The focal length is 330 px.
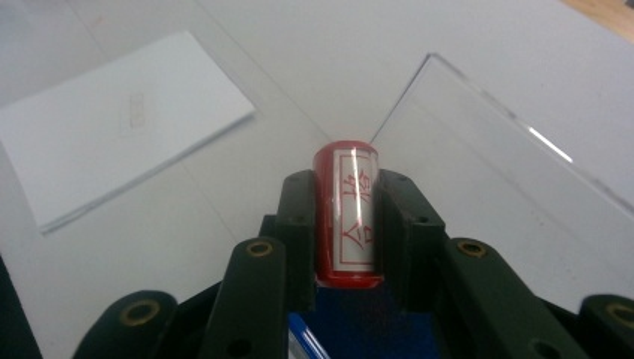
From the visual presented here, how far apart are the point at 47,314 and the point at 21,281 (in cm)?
2.5

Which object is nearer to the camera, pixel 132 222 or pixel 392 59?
pixel 132 222

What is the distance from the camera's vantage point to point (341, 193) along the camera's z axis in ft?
0.314

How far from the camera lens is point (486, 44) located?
0.290 meters

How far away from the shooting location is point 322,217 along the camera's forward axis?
0.095 metres

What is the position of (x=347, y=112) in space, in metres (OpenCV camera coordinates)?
(0.023, -0.049, 0.243)

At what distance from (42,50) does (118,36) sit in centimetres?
5.6

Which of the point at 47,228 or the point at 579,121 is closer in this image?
the point at 47,228

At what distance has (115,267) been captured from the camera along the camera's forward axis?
0.596 feet

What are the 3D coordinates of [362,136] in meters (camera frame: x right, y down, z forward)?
(0.033, -0.030, 0.233)

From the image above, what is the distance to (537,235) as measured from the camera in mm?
207

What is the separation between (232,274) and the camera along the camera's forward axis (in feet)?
0.205

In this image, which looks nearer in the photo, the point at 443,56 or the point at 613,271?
the point at 613,271

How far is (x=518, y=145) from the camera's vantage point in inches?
9.40

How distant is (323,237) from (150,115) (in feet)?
0.620

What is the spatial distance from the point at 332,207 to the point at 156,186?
0.502 feet

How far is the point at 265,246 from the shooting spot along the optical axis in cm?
7.3
